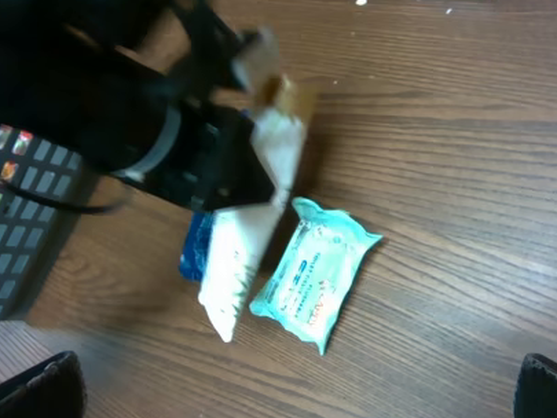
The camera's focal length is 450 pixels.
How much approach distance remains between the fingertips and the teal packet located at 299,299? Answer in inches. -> 10.1
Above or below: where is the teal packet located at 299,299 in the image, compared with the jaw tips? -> above
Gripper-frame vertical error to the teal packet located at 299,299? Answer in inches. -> down 6.4
